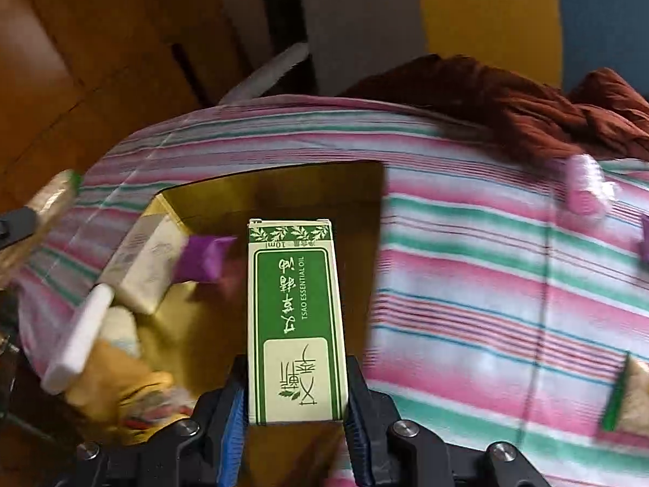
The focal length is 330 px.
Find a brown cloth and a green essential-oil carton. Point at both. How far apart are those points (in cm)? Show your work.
Brown cloth: at (547, 113), depth ≈ 26.7 cm
Green essential-oil carton: at (295, 325), depth ≈ 10.7 cm
Difference across the image ≈ 35.2 cm
Depth difference = 26.7 − 10.7 = 16.0 cm
Straight-line distance = √(difference across the image² + depth difference²) = √(35.2² + 16.0²) = 38.7 cm
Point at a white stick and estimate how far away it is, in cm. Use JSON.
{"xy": [80, 339], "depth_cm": 22.1}
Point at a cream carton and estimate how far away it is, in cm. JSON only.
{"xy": [145, 266], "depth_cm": 31.1}
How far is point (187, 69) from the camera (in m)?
1.078
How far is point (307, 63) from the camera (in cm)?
93.7
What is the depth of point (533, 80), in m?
0.268
